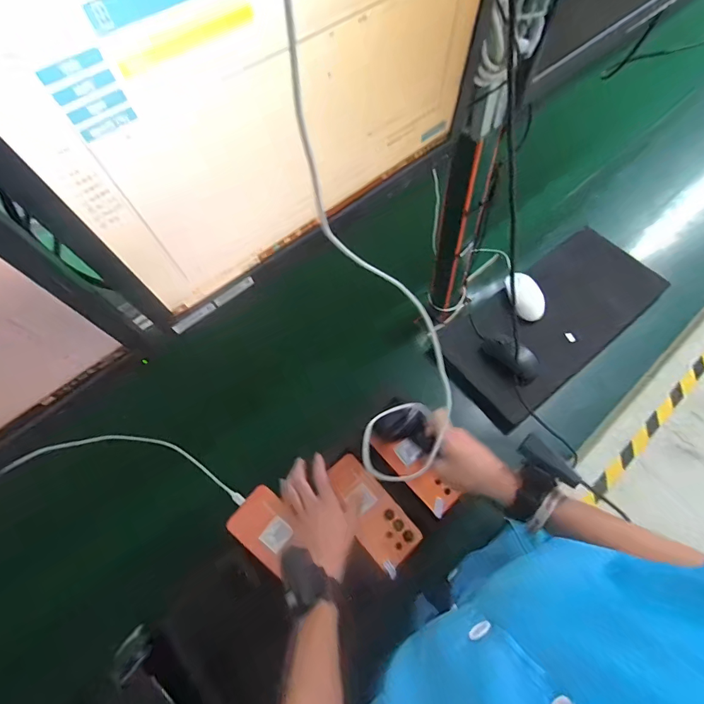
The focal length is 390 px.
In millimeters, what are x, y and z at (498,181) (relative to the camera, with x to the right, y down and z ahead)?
(233, -272, 612)

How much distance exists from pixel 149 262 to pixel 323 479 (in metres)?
0.398

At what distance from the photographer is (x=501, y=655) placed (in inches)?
11.23

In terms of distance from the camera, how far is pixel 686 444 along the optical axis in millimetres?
1364

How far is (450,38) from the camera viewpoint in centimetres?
31.4

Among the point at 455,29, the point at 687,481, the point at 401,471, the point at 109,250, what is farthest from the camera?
the point at 687,481

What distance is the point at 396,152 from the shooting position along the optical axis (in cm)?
37.8

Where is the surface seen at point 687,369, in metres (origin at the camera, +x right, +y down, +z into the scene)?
(1.284, 0.063, 1.478)

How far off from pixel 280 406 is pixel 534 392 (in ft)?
1.493

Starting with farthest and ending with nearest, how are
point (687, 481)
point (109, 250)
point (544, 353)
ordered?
1. point (687, 481)
2. point (544, 353)
3. point (109, 250)

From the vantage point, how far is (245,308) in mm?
576

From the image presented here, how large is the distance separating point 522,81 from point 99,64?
0.439 m

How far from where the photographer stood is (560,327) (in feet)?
2.537

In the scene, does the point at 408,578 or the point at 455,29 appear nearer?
the point at 455,29

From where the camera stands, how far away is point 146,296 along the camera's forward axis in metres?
0.309

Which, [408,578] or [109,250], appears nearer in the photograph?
[109,250]

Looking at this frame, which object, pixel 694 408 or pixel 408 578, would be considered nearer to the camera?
pixel 408 578

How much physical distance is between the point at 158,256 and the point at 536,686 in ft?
1.250

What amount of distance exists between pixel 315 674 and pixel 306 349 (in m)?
0.399

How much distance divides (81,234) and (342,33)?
20.9 centimetres

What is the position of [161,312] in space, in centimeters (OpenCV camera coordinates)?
(-16.1, -3.4, 33.4)

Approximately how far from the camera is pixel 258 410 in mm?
615

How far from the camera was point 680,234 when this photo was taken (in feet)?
3.001
